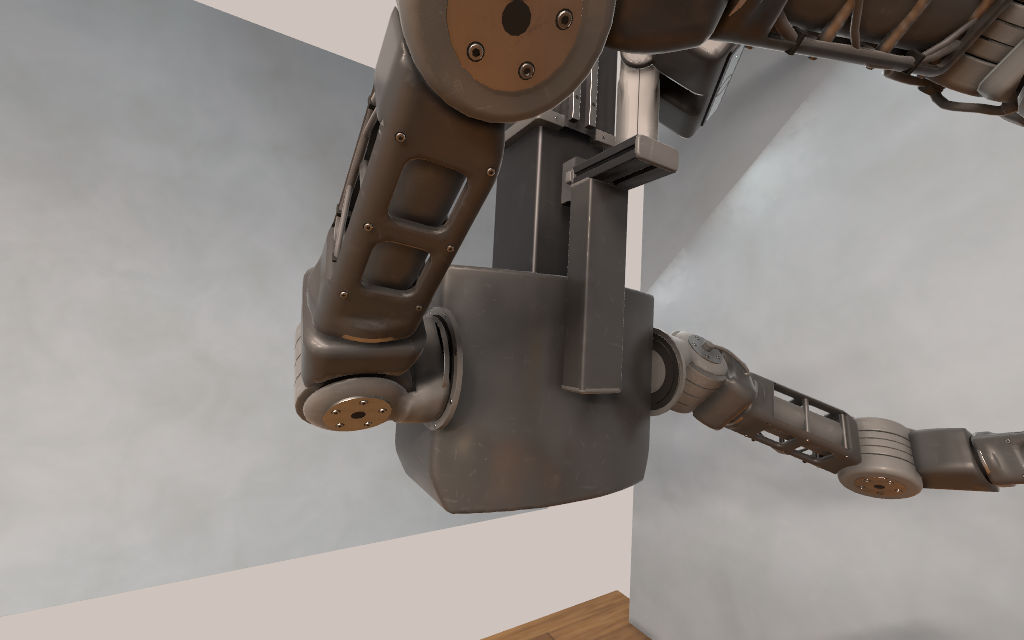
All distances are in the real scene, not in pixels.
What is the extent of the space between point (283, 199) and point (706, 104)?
2.547 m

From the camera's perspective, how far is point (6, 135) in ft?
6.162

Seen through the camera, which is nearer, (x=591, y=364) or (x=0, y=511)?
(x=591, y=364)

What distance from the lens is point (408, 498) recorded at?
2.794 m

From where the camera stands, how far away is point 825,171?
4.790 feet

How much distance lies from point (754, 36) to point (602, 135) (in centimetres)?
33.5

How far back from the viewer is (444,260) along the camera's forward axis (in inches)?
11.46

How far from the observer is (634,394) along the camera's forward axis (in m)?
0.570

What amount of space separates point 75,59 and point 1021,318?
3.653 m

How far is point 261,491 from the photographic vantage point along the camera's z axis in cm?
235.9

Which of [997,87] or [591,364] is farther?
[591,364]

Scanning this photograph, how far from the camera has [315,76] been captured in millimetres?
2549

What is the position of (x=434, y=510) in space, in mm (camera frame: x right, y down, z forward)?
(-524, 1288, 2887)

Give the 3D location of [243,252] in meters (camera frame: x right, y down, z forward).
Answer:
(-1.469, -0.369, 2.338)

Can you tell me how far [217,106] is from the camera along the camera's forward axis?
90.11 inches

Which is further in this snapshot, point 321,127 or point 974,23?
point 321,127

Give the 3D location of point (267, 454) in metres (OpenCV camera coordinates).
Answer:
(-1.361, 0.749, 2.378)

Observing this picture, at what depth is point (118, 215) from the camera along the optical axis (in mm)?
2069

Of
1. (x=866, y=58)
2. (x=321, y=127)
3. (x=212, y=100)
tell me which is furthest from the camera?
(x=321, y=127)

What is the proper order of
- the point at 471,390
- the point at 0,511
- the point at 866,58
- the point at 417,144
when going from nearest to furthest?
the point at 417,144 → the point at 866,58 → the point at 471,390 → the point at 0,511

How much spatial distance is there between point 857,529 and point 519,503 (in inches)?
56.12

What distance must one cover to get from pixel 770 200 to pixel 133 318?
2.900 metres

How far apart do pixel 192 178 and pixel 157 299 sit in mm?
650
